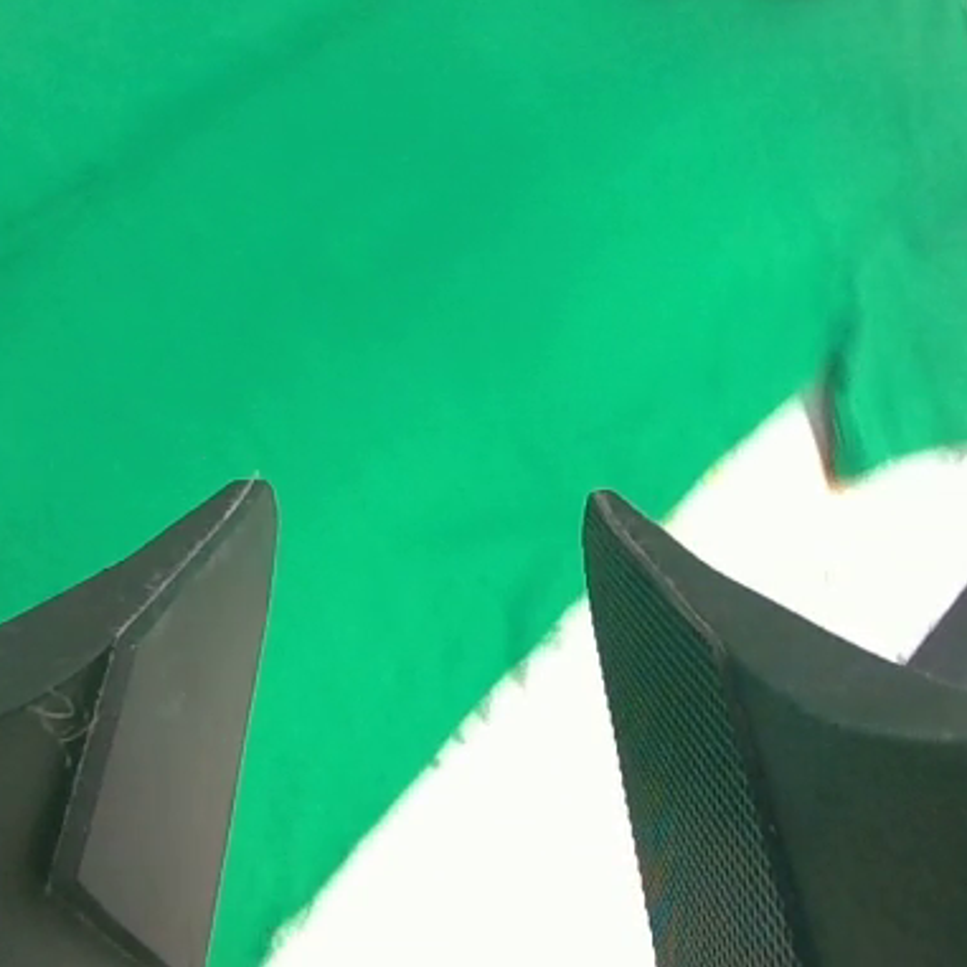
Input: How far in front of the tool tip does the green cloth @ (412,148) sit along the approach axis, ignoring sideways offset? In m, please.
Output: ~0.214 m
Input: Does the extended centerline of the gripper come within 0.042 m of the green cloth @ (412,148)? Reply YES or NO.
Output: NO
